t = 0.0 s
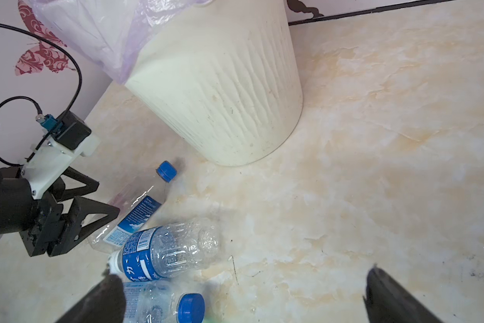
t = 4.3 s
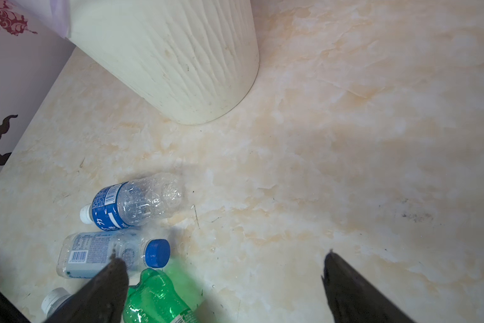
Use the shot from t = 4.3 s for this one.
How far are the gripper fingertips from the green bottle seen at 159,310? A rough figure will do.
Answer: 0.20 m
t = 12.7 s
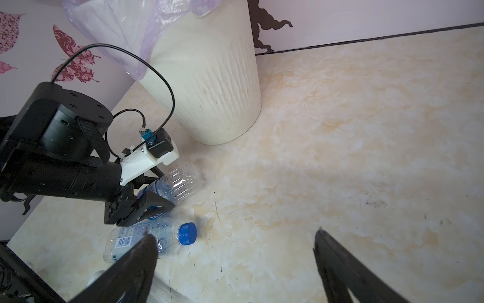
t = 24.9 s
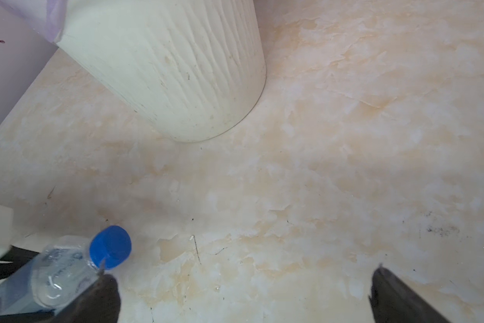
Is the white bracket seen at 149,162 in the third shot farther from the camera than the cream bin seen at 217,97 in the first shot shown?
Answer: No
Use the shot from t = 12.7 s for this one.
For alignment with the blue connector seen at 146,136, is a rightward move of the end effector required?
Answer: No
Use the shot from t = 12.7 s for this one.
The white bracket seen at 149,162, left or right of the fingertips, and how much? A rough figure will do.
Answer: 0.13 m to the left
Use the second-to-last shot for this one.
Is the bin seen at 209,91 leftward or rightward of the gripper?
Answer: Left
